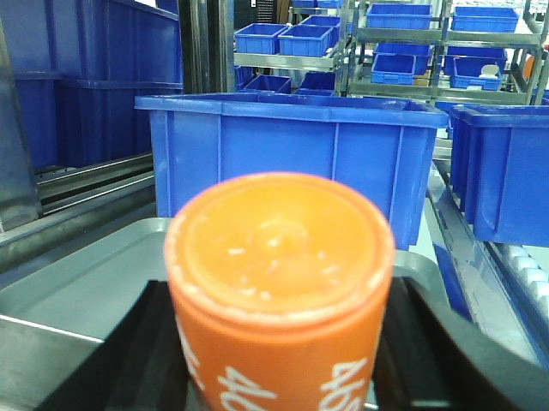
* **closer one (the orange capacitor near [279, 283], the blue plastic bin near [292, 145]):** orange capacitor
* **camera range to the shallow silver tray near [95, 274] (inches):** 16.5
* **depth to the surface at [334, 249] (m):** 0.082
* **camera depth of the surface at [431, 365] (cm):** 8.1
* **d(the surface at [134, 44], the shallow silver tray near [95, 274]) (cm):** 64.0
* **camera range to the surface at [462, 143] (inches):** 26.3
